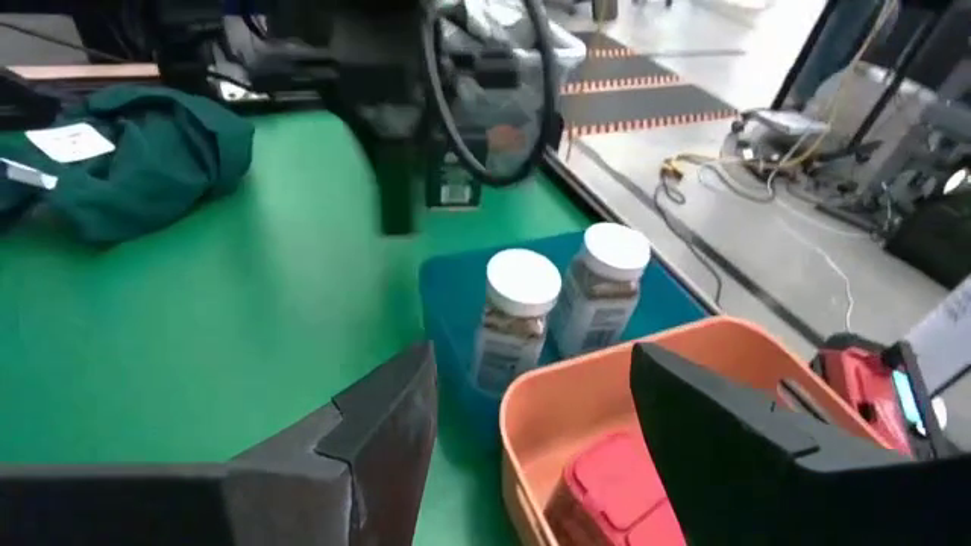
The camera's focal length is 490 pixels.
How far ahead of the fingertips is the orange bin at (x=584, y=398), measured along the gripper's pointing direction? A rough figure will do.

169 mm

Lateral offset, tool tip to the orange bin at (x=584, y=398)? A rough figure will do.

47 mm right

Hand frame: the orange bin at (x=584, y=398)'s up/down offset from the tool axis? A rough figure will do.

126 mm down

